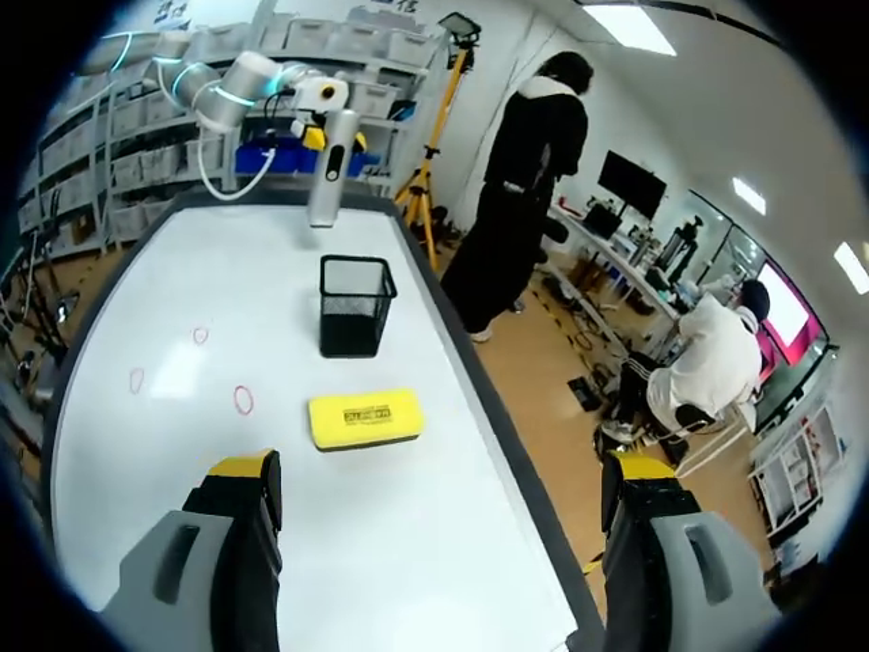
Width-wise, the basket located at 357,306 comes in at 7.0 cm.
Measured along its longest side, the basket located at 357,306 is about 11.8 cm.
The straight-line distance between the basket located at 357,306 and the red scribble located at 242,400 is 16.2 cm.
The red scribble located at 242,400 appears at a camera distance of 24.1 cm.
